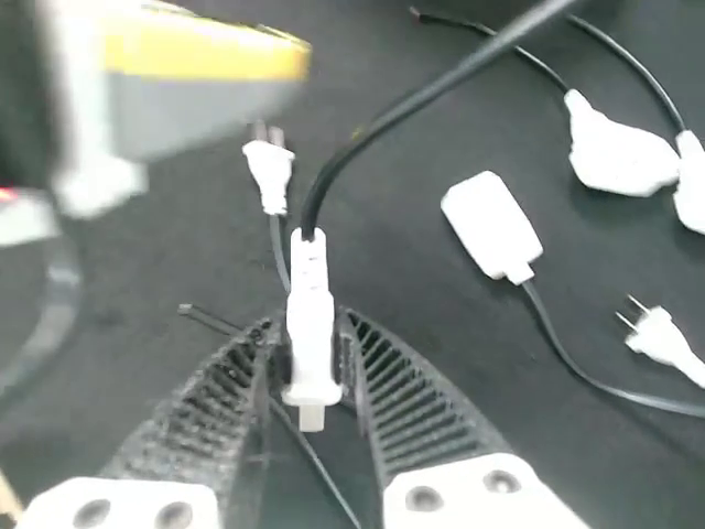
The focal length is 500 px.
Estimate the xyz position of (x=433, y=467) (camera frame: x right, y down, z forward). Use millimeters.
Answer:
(14, 34, 80)

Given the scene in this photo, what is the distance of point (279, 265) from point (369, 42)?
0.544 feet

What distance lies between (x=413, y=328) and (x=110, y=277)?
0.159 metres

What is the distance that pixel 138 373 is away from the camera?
0.797ft

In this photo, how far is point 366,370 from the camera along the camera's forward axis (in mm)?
110

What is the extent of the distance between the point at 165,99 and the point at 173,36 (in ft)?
0.043

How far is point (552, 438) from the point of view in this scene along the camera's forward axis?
0.238 meters

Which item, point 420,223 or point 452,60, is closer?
point 420,223

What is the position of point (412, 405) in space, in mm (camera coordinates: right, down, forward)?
(13, 28, 95)

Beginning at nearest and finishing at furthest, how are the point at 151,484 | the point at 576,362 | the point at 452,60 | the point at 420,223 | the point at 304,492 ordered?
the point at 151,484 → the point at 304,492 → the point at 576,362 → the point at 420,223 → the point at 452,60

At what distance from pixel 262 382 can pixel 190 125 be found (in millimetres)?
60

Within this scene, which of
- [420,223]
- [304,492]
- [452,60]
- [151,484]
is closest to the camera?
[151,484]

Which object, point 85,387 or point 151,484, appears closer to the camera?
point 151,484

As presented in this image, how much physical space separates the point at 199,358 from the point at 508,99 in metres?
0.238

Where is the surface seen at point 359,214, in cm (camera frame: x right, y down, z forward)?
(0.8, -2.4, 28.0)

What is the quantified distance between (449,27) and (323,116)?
11.2 cm

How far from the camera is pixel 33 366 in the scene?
0.796 feet

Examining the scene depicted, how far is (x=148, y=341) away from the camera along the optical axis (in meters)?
0.249

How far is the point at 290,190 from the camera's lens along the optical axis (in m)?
0.284

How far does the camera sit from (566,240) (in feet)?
0.910

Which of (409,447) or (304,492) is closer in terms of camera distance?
(409,447)

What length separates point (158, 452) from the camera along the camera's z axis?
0.084 m

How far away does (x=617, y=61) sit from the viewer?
328mm
